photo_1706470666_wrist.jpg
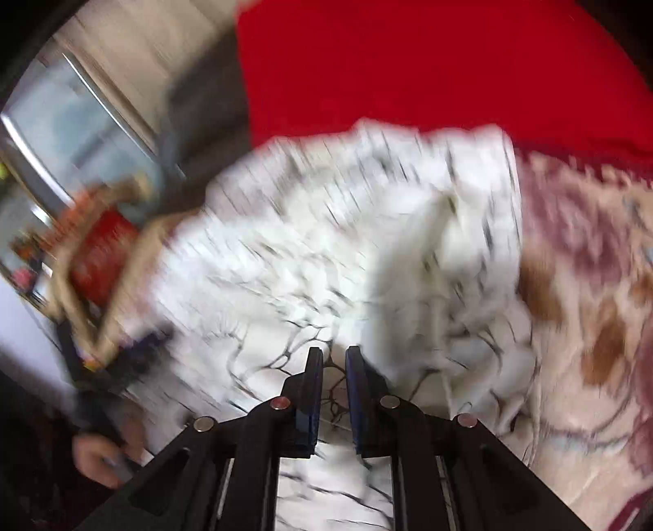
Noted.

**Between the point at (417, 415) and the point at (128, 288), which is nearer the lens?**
point at (417, 415)

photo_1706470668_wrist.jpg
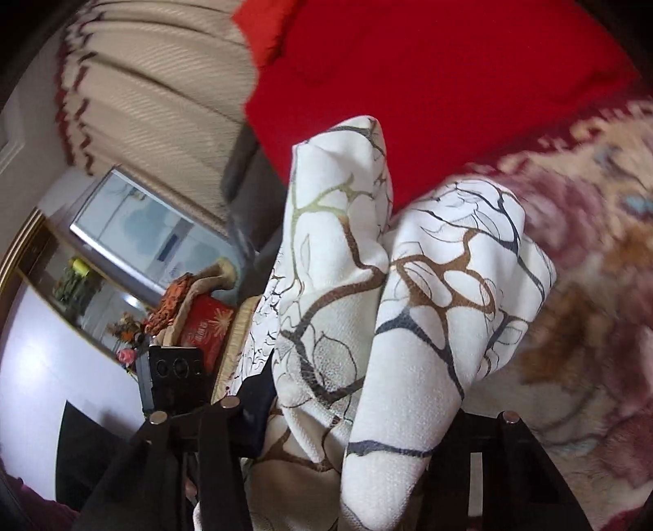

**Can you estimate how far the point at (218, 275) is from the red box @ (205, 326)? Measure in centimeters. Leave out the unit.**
27

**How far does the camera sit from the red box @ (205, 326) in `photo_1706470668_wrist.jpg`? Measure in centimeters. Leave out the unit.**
95

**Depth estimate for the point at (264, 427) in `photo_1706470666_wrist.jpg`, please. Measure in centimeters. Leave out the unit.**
7

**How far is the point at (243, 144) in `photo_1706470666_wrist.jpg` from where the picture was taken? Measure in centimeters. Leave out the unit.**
47

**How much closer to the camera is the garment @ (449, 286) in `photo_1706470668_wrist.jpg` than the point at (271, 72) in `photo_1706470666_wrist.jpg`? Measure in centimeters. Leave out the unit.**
28

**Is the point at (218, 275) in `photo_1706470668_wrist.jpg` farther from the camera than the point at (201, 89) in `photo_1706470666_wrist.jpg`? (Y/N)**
Y

